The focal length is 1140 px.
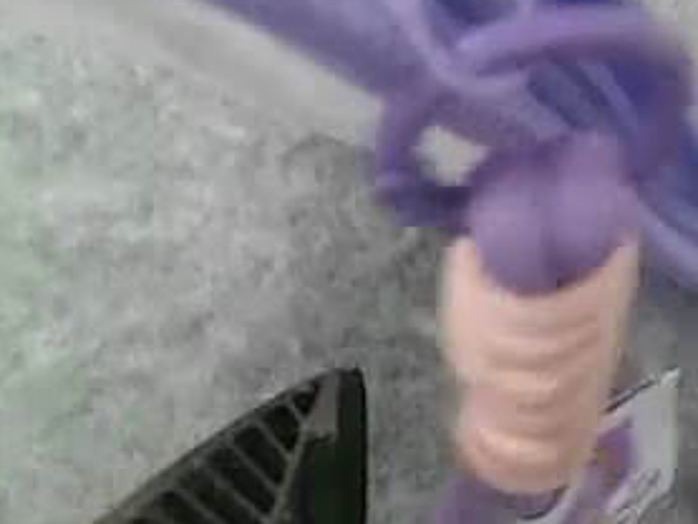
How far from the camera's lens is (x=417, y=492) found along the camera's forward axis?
233 mm

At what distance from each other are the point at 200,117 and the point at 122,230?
36 mm

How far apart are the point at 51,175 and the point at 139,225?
1.16 inches

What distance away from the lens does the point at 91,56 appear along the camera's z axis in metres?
0.306

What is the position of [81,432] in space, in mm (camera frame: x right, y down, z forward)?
(-57, 36, 254)

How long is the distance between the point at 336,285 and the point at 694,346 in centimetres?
7.9

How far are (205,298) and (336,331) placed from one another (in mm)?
32

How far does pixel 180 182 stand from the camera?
0.920 ft

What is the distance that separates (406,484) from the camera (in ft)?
0.768

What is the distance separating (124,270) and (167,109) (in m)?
0.046

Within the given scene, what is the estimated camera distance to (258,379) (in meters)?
0.252

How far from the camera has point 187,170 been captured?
0.282 m

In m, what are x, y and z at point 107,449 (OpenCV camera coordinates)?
(-0.051, 0.040, 0.251)

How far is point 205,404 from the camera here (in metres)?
0.251

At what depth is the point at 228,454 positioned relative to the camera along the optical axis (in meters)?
0.119

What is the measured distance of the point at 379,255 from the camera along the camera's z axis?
0.261 meters

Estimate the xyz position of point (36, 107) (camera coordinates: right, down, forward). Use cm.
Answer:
(-8.1, -4.0, 30.1)

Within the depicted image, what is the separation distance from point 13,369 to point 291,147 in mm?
81
